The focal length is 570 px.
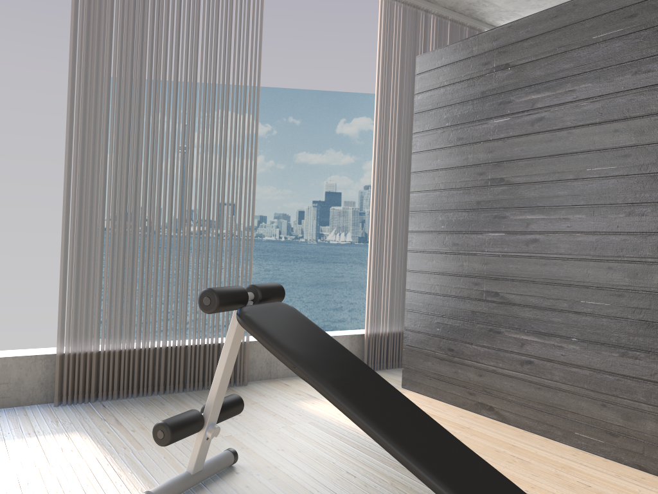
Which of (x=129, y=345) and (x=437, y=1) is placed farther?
(x=437, y=1)

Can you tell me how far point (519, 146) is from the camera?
2.99 meters

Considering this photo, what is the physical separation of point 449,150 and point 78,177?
2091 mm

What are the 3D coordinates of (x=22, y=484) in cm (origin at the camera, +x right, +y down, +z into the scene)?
(-109, 85, 204)

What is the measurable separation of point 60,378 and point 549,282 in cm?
255

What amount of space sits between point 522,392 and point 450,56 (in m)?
1.97

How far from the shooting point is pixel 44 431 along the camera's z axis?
2579 mm

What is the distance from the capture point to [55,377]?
2.96 metres

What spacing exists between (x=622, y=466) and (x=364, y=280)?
30651 mm

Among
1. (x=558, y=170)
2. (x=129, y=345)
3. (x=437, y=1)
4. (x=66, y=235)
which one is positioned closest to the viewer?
(x=558, y=170)

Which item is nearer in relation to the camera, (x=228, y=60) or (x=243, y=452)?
(x=243, y=452)

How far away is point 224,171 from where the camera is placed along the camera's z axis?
11.3 ft

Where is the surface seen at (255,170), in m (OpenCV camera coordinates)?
(-0.46, -0.48, 3.56)

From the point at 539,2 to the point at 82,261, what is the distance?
143 inches

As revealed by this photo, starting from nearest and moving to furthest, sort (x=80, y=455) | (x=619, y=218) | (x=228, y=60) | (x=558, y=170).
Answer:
(x=80, y=455) < (x=619, y=218) < (x=558, y=170) < (x=228, y=60)

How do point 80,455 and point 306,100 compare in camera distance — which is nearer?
point 80,455

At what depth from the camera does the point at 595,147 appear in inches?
104

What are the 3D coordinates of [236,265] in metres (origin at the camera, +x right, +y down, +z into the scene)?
(-0.57, 0.12, 3.51)

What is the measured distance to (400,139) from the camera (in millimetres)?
4229

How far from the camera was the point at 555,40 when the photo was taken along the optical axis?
9.31ft

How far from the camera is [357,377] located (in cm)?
182

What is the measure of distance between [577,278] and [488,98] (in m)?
1.13

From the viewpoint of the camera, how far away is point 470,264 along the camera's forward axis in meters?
3.25
